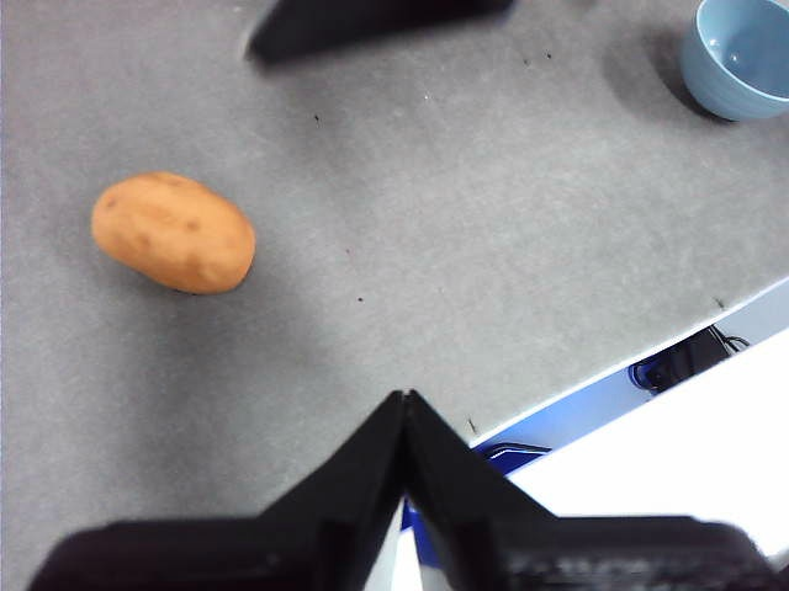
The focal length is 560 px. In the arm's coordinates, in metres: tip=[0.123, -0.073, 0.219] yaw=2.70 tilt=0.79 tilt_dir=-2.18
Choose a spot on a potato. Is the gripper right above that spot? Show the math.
Potato: pixel (174, 233)
Going straight down, the gripper lands at: (343, 503)
Gap right in the picture ≈ -0.102 m
Gap up in the picture ≈ 0.136 m
Picture right, in the arm's axes = (cos(yaw), sin(yaw)) = (cos(2.70), sin(2.70)) = (-0.904, 0.427)
Picture up, in the arm's axes = (-sin(yaw), cos(yaw)) = (-0.427, -0.904)
Move = gap right * picture right + gap up * picture up = -0.102 * (-0.904, 0.427) + 0.136 * (-0.427, -0.904) = (0.034, -0.166) m
Target = tip + move = (0.123, -0.073) + (0.034, -0.166) = (0.157, -0.239) m
Distance to move = sqrt(0.034^2 + (-0.166)^2) = 0.169 m
Lined up (within 0.02 m)? 0.169 >= 0.02, so no
